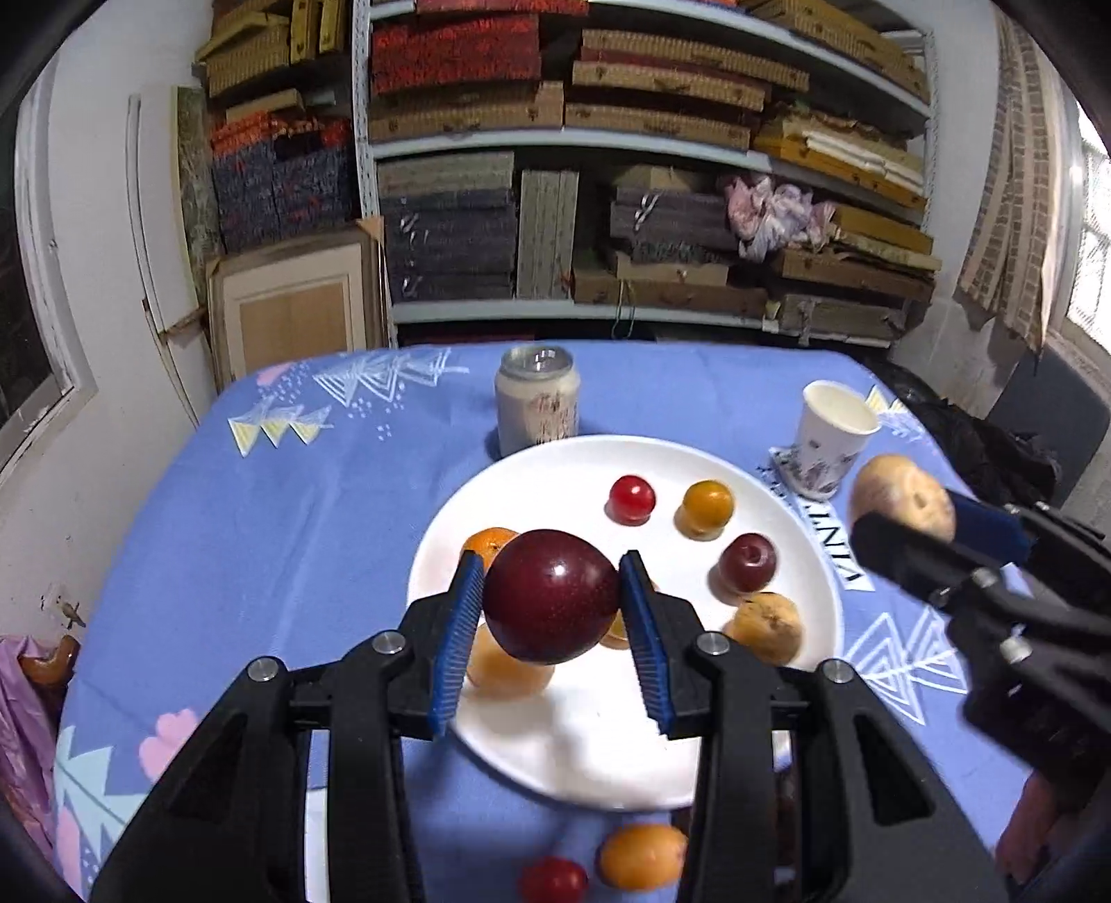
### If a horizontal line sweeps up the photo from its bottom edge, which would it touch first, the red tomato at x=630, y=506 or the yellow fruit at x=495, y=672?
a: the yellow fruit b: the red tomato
a

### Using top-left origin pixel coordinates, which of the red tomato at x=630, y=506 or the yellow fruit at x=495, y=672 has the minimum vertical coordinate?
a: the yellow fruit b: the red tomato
b

